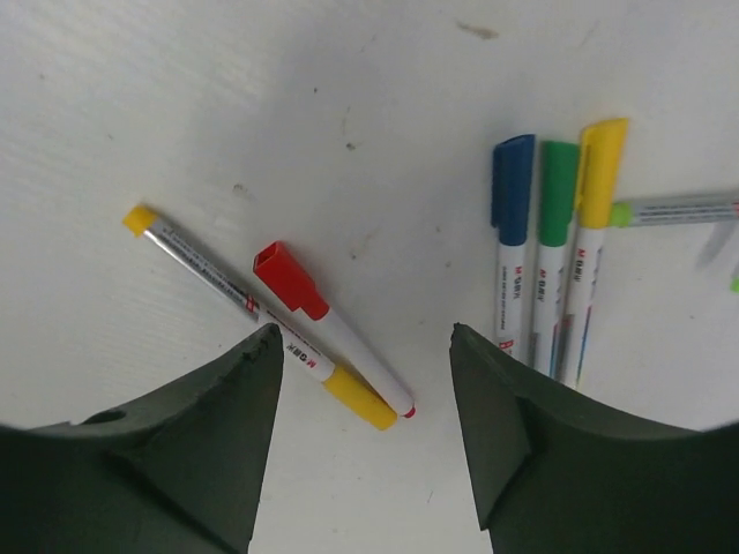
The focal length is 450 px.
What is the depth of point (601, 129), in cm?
16.3
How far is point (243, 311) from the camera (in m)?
0.178
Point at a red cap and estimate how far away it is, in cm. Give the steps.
Position in the image: (278, 270)
Edge pixels: (263, 251), (317, 319)
Apparent size = sqrt((317 - 263)^2 + (319 - 251)^2) = 87 px
True size ≈ 3.4 cm
Depth = focal length * true size / apparent size = 450 * 3.4 / 87 = 17.6 cm
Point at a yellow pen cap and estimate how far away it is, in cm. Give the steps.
Position in the image: (604, 139)
Edge pixels: (585, 226), (607, 120)
Apparent size = sqrt((607 - 585)^2 + (226 - 120)^2) = 108 px
True size ≈ 4.0 cm
Depth = focal length * true size / apparent size = 450 * 4.0 / 108 = 16.7 cm
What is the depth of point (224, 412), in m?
0.088
